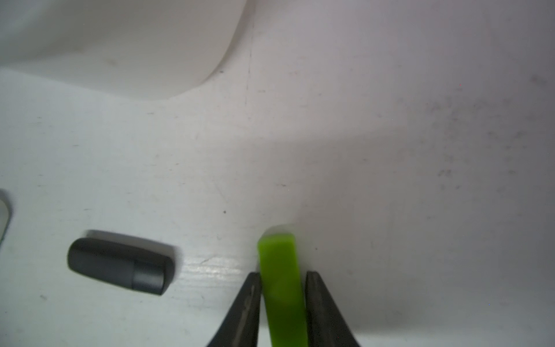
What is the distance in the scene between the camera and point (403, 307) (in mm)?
94

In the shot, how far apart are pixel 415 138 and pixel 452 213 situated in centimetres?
3.6

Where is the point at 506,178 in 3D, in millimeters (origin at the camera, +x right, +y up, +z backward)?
(101, -2, -85)

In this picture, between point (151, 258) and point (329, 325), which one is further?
point (151, 258)

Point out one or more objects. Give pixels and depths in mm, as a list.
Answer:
- green flash drive (280, 255): 86 mm
- black flash drive (117, 263): 93 mm

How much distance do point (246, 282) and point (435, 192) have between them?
0.093 metres

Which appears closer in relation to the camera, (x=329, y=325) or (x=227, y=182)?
(x=329, y=325)

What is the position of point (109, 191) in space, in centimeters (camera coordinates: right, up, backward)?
(-8.4, -0.9, -9.7)

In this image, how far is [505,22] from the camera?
0.080 m

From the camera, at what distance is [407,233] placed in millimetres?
90

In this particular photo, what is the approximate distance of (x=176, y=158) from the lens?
93 millimetres

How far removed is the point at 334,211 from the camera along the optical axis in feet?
0.300

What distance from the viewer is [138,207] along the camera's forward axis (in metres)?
0.097

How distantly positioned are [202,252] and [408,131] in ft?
0.363

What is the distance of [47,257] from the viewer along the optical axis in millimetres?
104

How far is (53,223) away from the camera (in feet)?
0.334

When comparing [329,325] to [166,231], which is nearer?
[329,325]

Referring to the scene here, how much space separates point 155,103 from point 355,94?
92 millimetres
